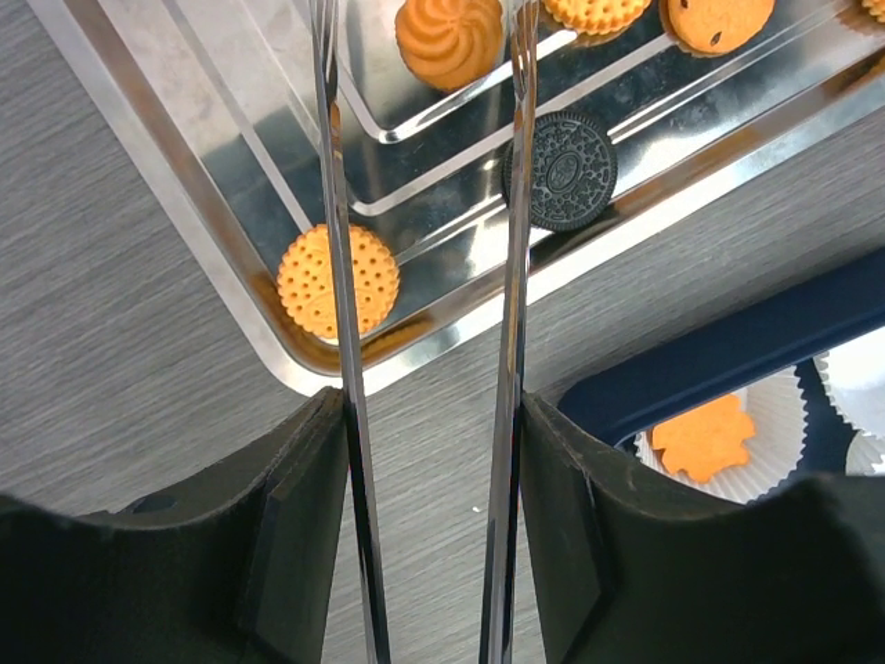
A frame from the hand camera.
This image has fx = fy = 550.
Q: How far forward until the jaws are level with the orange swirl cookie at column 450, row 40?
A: 13.2 centimeters
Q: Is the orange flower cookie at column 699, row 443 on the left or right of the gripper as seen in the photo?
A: Right
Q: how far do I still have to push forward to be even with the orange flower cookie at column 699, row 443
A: 3.0 centimeters
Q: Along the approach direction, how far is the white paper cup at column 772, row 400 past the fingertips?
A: 3.9 centimeters
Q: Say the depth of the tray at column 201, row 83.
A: 21.5 centimeters
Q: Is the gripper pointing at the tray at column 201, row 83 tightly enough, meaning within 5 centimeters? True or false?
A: False
